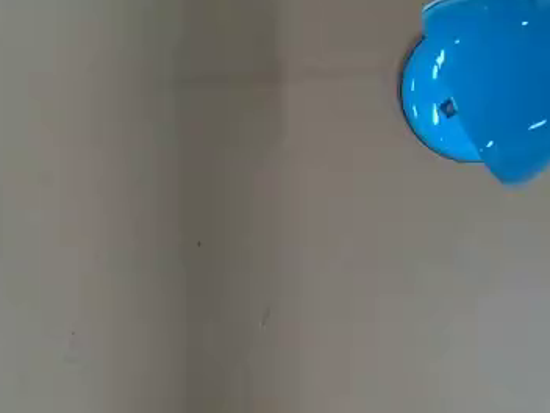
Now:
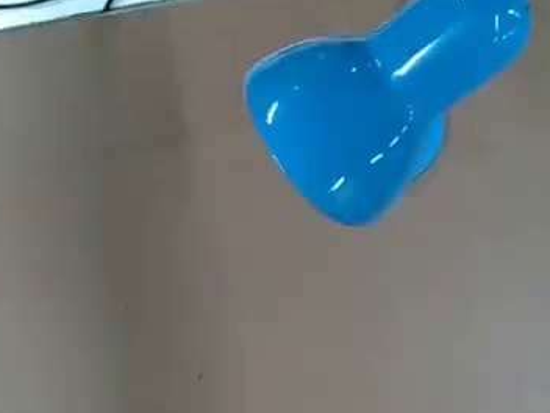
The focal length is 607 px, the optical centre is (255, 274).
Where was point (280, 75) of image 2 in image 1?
[465, 17]
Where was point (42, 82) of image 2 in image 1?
[138, 2]
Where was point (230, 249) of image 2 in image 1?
[309, 200]
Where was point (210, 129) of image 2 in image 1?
[304, 74]
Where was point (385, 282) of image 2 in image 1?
[460, 254]
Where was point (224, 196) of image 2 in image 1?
[310, 146]
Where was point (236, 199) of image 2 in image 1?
[322, 150]
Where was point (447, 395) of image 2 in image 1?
[505, 374]
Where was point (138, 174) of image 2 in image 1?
[225, 111]
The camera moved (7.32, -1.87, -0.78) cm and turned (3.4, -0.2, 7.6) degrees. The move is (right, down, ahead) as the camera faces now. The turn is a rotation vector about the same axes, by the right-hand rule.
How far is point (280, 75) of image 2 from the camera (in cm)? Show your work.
Match in image 1: (465, 17)
Lens distortion: small
Corrected for the turn = (465, 17) rotated by (-3.4, 0.2, -7.6) degrees = (430, 33)
Parallax in x = 430 - 280 = 150 px
Pixels from centre = 430 - 255 = 175 px
Depth = (focal length * move right - pixels from centre * move ahead) / parallax = (607 * 7.32 - 175 * (-0.78)) / 150 = (4443.24 - (-136.5)) / 150 = 4579.74 / 150 = 30.5 cm
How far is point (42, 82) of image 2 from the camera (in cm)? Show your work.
Match in image 1: (138, 2)
Lens distortion: small
Corrected for the turn = (138, 2) rotated by (-3.4, 0.2, -7.6) degrees = (111, 61)
Parallax in x = 111 - 42 = 69 px
Pixels from centre = 111 - 255 = -144 px
Depth = (focal length * move right - pixels from centre * move ahead) / parallax = (607 * 7.32 - (-144) * (-0.78)) / 69 = (4443.24 - 112.32) / 69 = 4330.92 / 69 = 62.8 cm
